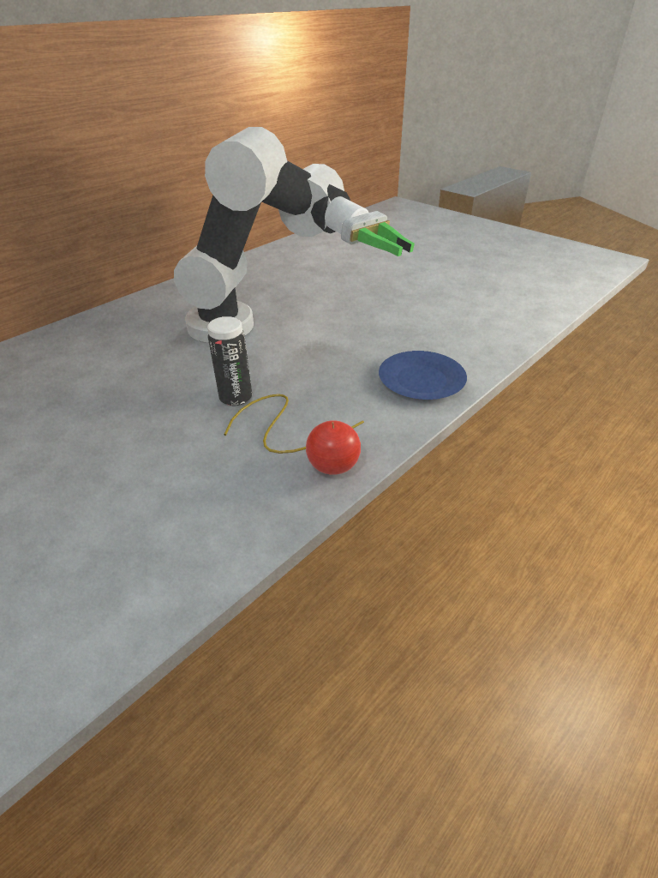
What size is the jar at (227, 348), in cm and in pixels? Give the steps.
True size ≈ 15.4 cm
Edge pixels: (223, 316), (235, 405)
Size in the image = √((235 − 223)² + (405 − 316)²) = 90 px
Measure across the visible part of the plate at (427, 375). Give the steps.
True size ≈ 16.3 cm
Edge pixels: (379, 375), (466, 375)
Size in the image = 466 − 379 = 87 px
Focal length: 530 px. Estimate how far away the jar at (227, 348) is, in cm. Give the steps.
Distance = focal length × true size ÷ size in the image = 530 × 15.4 ÷ 90 = 90.7 cm
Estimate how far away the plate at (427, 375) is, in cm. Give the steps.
Distance = focal length × true size ÷ size in the image = 530 × 16.3 ÷ 87 = 99.3 cm
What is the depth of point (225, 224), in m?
0.96
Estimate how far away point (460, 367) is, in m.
1.00
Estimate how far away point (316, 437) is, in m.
0.77
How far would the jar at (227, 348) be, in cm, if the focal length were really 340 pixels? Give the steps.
Distance = focal length × true size ÷ size in the image = 340 × 15.4 ÷ 90 = 58.2 cm
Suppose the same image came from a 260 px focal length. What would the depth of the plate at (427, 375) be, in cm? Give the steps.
Distance = focal length × true size ÷ size in the image = 260 × 16.3 ÷ 87 = 48.7 cm
